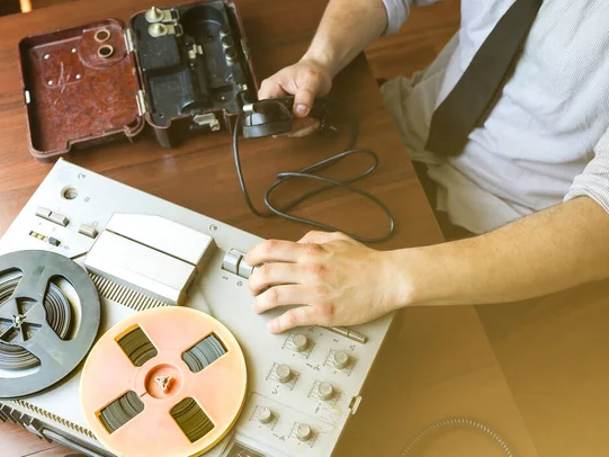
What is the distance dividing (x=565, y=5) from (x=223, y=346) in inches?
26.4

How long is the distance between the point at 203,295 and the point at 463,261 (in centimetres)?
33

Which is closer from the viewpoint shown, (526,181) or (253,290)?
(253,290)

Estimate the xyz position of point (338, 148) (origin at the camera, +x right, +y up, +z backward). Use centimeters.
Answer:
(5, 13, -106)

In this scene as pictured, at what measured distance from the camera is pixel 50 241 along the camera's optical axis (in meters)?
0.85

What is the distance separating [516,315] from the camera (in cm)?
134

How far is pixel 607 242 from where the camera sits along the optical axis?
0.83m

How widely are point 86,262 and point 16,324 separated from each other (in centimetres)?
11

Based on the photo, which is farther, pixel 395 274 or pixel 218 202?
pixel 218 202

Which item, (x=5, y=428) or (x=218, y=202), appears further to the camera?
(x=218, y=202)

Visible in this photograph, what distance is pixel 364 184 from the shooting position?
103 cm

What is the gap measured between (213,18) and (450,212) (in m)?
0.53

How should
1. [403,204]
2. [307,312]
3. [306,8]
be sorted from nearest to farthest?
1. [307,312]
2. [403,204]
3. [306,8]

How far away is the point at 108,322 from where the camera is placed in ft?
2.63

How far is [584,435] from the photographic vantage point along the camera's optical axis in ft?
4.55

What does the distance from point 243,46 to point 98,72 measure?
9.4 inches

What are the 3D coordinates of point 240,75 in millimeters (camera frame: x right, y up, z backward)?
(-102, 243, -1064)

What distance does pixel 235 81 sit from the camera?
3.49 feet

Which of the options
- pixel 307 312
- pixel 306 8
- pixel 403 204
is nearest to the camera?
pixel 307 312

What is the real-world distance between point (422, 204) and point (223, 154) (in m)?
0.32

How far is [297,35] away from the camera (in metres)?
1.18

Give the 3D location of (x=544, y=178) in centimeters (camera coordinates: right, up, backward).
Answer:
(39, 8, -108)

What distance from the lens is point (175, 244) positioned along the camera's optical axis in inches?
32.7
